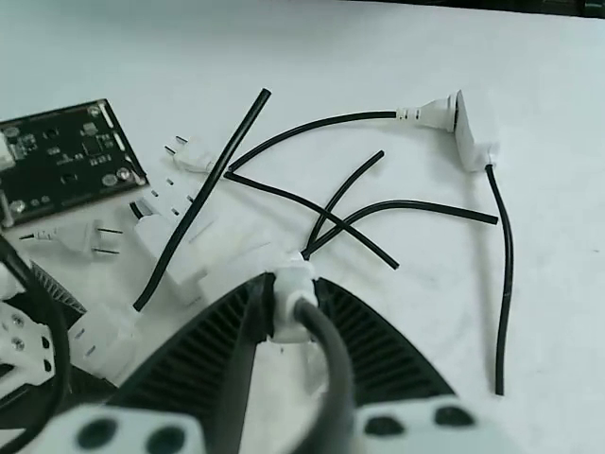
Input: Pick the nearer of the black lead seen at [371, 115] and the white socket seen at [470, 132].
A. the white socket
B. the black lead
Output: A
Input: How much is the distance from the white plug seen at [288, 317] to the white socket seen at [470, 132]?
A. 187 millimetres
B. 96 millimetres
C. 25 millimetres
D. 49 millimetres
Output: A
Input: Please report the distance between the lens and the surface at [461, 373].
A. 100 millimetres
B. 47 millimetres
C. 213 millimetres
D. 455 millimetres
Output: C
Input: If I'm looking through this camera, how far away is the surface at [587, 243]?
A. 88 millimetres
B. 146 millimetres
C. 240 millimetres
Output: C
